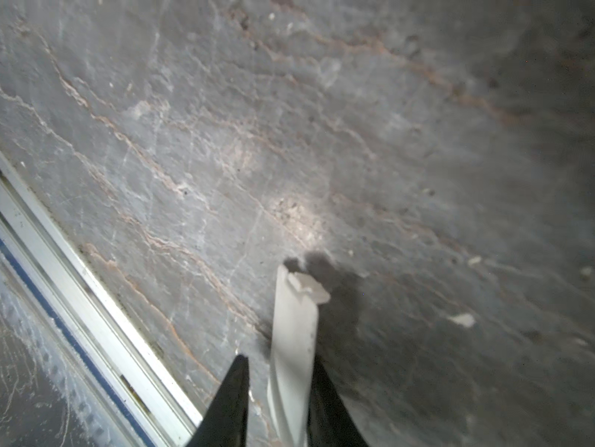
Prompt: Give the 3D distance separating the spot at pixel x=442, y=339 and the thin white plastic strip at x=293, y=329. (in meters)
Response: I'd say 0.045 m.

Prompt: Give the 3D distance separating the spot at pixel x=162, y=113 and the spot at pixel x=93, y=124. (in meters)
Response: I'd say 0.041 m.

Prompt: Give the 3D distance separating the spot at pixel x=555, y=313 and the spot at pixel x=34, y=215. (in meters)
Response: I'd say 0.234 m.

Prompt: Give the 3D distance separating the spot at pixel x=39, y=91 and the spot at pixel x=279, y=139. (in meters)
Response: I'd say 0.125 m.

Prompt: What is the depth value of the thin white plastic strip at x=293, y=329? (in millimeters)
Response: Estimated at 86 mm.

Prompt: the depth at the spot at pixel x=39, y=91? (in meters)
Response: I'd estimate 0.109 m.

